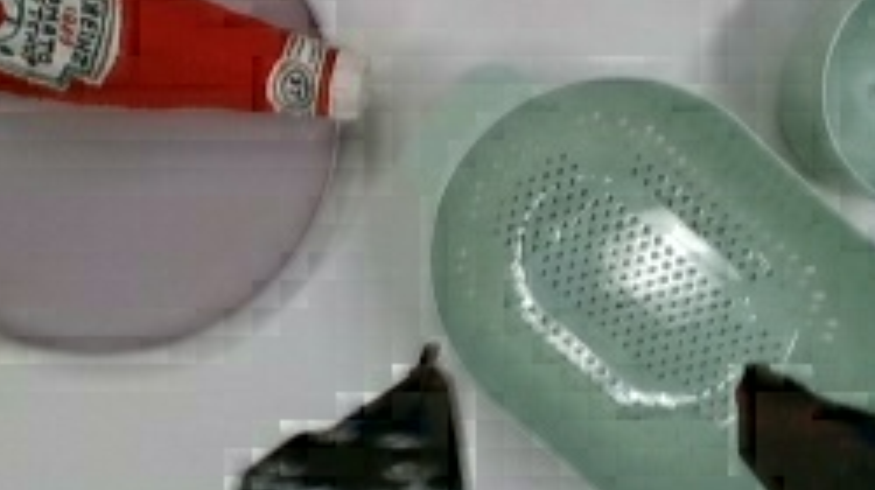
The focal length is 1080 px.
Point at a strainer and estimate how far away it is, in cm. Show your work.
Pixel: (666, 260)
Edges: (545, 443), (791, 170)
Span in pixels = sqrt((791 - 545)**2 + (443 - 170)**2) = 367 px
Real span ~ 17.9 cm
Depth = focal length * real span / span in pixels = 1080 * 17.9 / 367 = 52.7 cm
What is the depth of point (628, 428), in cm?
54.1
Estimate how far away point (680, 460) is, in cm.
53.5
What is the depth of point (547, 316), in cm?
54.4
